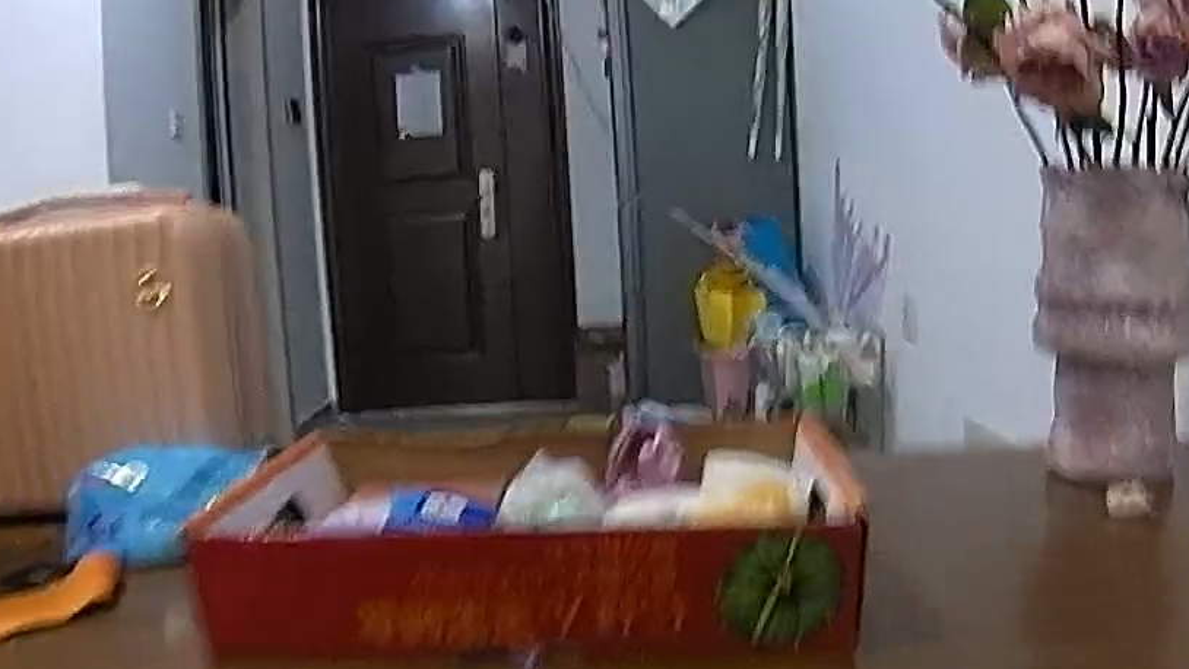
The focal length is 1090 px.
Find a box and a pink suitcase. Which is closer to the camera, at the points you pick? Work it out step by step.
Box: pixel (276, 590), depth ≈ 50.7 cm
Pink suitcase: pixel (98, 320), depth ≈ 75.5 cm
Depths: 50.7 < 75.5
Closer to the camera: box
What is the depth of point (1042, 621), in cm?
50.1
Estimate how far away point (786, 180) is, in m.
3.117
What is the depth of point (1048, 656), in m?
0.464
